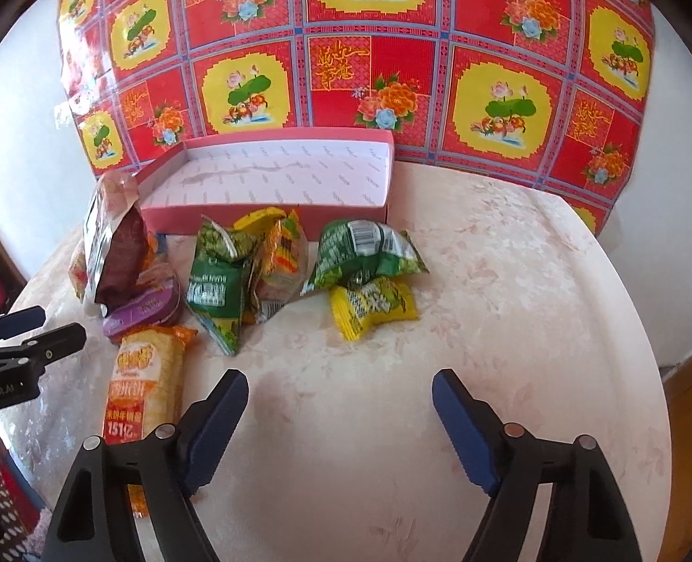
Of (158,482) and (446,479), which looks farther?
(446,479)

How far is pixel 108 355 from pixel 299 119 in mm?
297

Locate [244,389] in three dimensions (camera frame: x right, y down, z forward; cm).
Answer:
(-4.2, 4.4, 10.5)

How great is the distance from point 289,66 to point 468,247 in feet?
0.857

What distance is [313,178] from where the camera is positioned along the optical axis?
259mm

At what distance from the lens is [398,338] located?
0.140 metres

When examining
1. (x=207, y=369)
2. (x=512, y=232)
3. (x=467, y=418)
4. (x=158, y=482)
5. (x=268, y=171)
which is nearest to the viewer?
(x=158, y=482)

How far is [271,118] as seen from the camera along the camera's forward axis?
0.946 ft

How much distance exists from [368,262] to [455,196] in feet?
0.486

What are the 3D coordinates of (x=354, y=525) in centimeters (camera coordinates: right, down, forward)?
(0.4, 9.4, 7.9)

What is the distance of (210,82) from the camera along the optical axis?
0.252 m

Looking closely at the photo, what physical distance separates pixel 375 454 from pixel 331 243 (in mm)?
101

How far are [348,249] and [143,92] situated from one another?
0.387 metres

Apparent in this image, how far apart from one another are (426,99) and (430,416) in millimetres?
291

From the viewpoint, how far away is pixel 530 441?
59mm

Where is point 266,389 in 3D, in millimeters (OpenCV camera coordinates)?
(-37, 50, 121)

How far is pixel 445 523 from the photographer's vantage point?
0.253 feet

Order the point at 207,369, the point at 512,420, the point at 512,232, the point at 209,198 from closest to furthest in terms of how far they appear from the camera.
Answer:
the point at 512,420 < the point at 207,369 < the point at 512,232 < the point at 209,198

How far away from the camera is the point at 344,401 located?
0.385 ft

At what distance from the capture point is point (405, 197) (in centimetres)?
23.8

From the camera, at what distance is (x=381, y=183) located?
0.821 feet

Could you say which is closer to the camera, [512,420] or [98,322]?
[512,420]

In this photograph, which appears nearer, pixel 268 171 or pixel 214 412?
pixel 214 412
